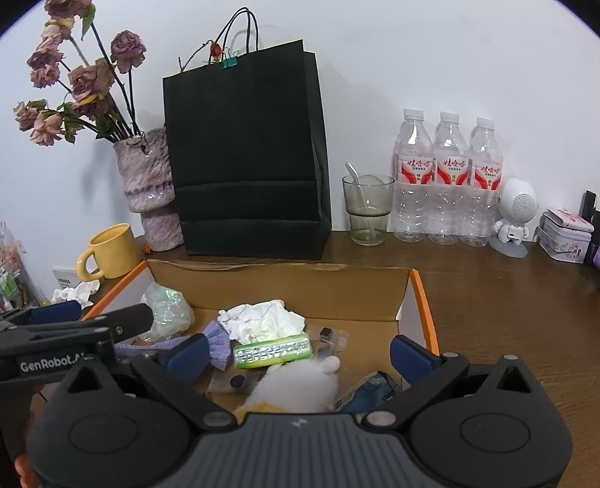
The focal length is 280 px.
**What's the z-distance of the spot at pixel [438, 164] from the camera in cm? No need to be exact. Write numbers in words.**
Thirty-eight centimetres.

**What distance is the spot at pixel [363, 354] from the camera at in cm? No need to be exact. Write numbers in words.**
Twenty-seven centimetres.

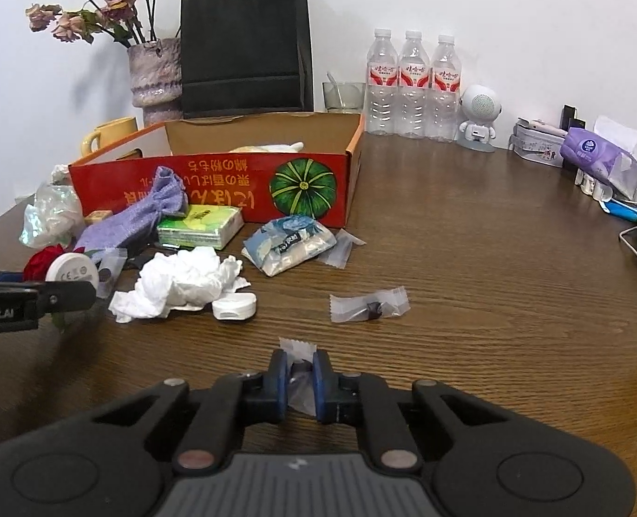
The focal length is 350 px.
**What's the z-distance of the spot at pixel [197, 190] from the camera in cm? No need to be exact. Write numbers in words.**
Thirty-one centimetres.

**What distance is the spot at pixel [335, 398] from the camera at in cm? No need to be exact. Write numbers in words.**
Nine centimetres.

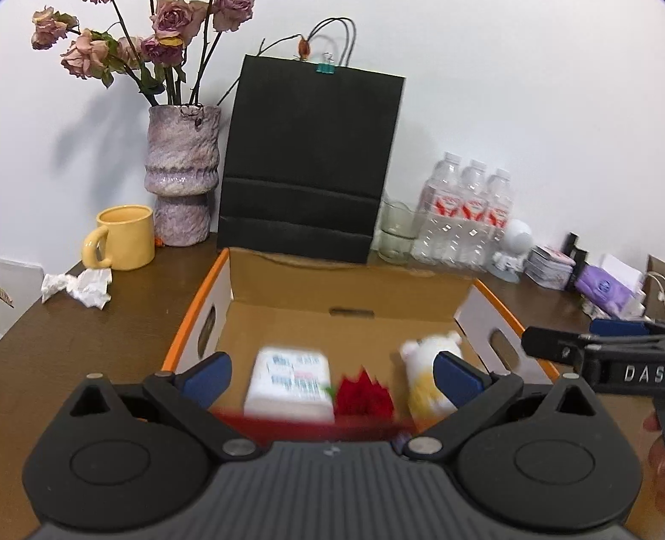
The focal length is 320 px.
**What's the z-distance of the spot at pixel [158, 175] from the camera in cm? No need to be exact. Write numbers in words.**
Forty-four centimetres.

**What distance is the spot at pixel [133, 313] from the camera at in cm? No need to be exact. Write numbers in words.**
Thirty-three centimetres.

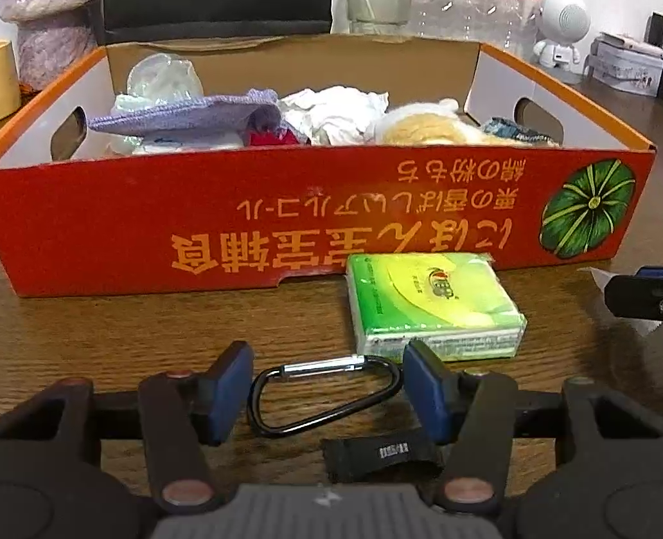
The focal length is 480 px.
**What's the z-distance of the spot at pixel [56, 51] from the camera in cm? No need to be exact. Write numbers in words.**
Forty-five centimetres.

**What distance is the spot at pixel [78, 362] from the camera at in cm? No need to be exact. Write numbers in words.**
Eighteen centimetres.

